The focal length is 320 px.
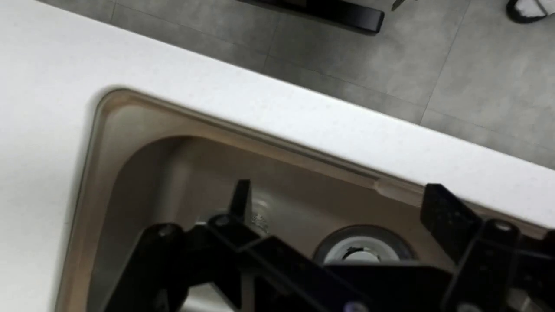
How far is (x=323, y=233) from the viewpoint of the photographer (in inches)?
21.80

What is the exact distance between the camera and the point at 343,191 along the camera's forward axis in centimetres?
53.1

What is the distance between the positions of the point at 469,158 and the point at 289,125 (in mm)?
183

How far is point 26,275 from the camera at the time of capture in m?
0.384

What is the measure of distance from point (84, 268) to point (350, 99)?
978mm

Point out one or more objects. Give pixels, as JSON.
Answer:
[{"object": "clear cup", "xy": [261, 220]}]

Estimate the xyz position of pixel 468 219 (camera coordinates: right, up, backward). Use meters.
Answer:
(0.075, -0.025, -0.126)

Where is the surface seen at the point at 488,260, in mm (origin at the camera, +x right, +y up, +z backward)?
(59, -29, -89)

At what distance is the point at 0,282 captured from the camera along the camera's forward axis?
388mm

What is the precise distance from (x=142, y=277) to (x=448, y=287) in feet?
0.257

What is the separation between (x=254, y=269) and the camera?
90 millimetres

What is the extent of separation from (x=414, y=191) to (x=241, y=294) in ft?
0.904

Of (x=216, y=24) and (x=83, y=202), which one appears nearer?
(x=83, y=202)

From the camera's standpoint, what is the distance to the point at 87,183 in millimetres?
370

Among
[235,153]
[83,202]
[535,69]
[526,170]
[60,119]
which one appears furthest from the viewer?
[535,69]

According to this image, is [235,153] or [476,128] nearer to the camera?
[235,153]

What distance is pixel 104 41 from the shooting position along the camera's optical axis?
33.0 cm

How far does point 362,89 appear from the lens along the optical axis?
1.150 m
